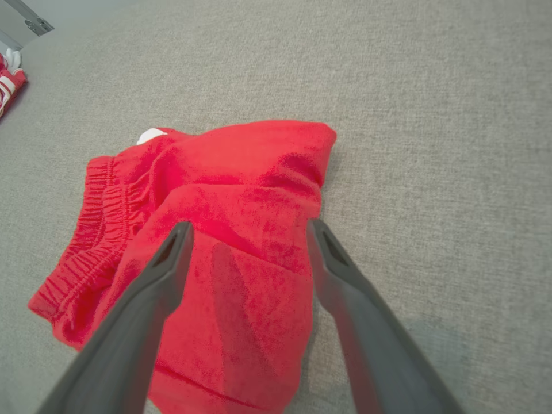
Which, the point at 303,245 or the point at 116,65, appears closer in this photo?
the point at 303,245

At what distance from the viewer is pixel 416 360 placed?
6.2 centimetres

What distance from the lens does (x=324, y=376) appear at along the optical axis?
0.139 meters

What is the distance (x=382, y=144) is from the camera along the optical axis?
16.4 cm

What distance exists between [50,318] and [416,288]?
0.185 metres

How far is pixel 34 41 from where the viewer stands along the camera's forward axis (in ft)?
1.280

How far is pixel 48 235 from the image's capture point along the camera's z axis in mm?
222

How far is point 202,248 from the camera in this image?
0.123 metres

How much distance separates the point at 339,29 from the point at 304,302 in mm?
187

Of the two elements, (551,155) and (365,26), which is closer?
(551,155)

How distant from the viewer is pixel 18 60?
14.73 inches

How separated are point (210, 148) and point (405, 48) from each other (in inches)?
5.45

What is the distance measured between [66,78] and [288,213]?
0.339 meters

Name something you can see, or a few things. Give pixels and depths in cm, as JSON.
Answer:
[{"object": "garment", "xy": [228, 167], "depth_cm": 13.6}]

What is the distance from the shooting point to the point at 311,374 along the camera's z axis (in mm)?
140

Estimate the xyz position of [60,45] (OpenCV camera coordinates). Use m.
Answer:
(-0.298, -0.226, 0.346)

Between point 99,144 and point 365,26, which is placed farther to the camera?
point 99,144

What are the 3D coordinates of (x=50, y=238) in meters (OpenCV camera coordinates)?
(-0.195, 0.028, 0.219)
